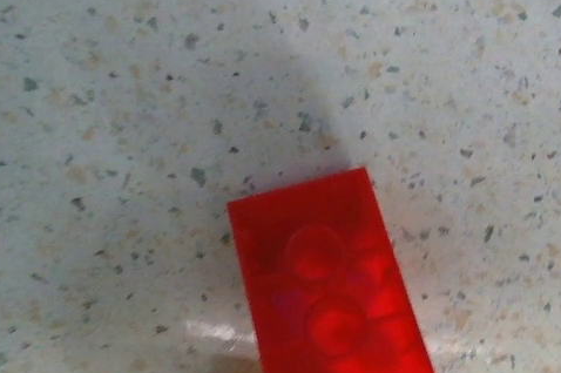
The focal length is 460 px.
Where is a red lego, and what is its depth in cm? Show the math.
Pixel: (339, 336)
Edge pixels: (252, 316), (400, 275)
Size in pixels = √((400 − 252)² + (316 − 275)²) = 154 px
Actual size ≈ 3.1 cm
Depth = focal length × actual size ÷ size in pixels = 460 × 3.1 ÷ 154 = 9.3 cm
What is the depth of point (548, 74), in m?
0.107
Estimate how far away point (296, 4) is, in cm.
9.7
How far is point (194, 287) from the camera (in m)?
0.111
